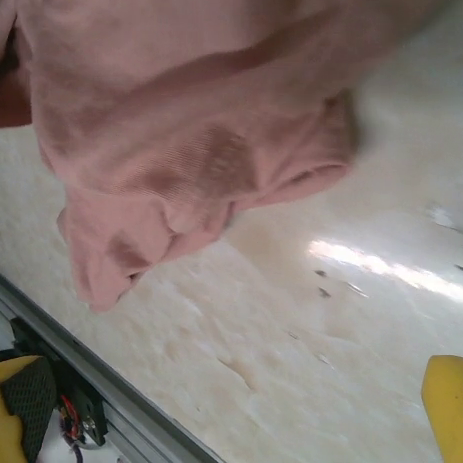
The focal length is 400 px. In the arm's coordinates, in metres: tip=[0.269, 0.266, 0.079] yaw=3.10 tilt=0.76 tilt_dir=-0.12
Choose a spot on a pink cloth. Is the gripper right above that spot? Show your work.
Pink cloth: pixel (188, 105)
Where the gripper would land: (368, 272)
Gap right in the image ≈ -0.048 m
Gap up in the image ≈ 0.056 m
Image right, in the arm's axes = (cos(yaw), sin(yaw)) = (cos(3.10), sin(3.10)) = (-0.999, 0.042)
Image up, in the arm's axes = (-sin(yaw), cos(yaw)) = (-0.042, -0.999)
Move = gap right × image right + gap up × image up = -0.048 × (-0.999, 0.042) + 0.056 × (-0.042, -0.999) = (0.046, -0.058) m
New position = tip + move = (0.269, 0.266) + (0.046, -0.058) = (0.315, 0.208) m
Distance to move = √(0.046² + (-0.058)²) = 0.074 m
Lined up (within 0.02 m)? 0.074 ≥ 0.02, so no
